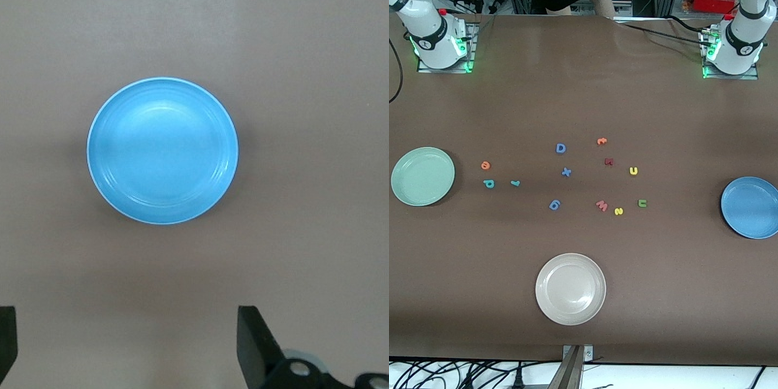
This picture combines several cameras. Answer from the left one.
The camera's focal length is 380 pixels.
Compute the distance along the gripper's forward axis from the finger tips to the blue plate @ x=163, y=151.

Roughly 35.1 centimetres.

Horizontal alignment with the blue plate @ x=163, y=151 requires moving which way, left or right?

Easy: right.

